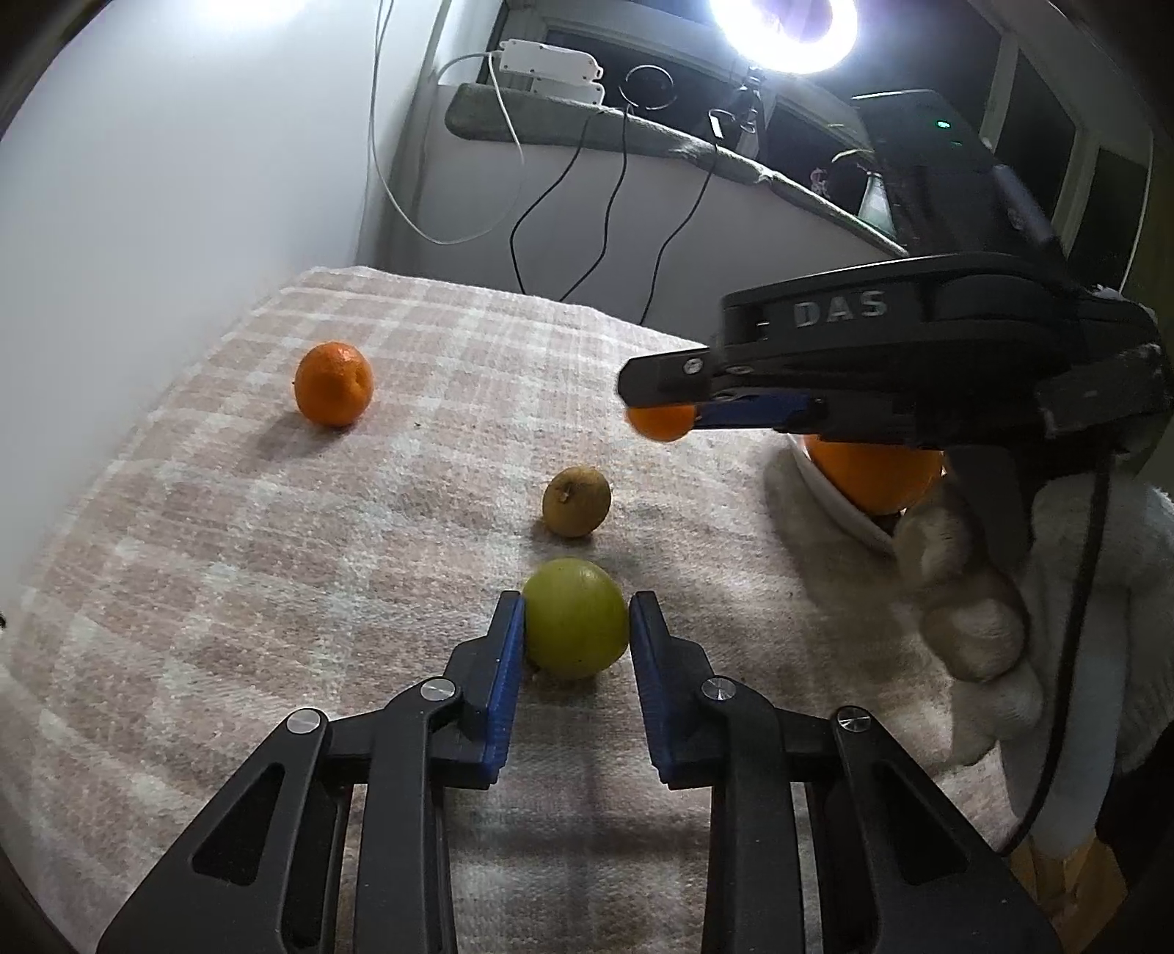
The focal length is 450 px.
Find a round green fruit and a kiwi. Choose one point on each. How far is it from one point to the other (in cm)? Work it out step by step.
Round green fruit: at (577, 614), depth ≈ 11.5 cm
Kiwi: at (577, 501), depth ≈ 16.6 cm
Gap across the image ≈ 2.8 cm
Depth gap = 16.6 − 11.5 = 5.1 cm
Straight-line distance = √(gap across the image² + depth gap²) = √(2.8² + 5.1²) = 5.8 cm
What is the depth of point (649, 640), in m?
0.098
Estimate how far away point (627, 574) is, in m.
0.167
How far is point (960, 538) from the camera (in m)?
0.086
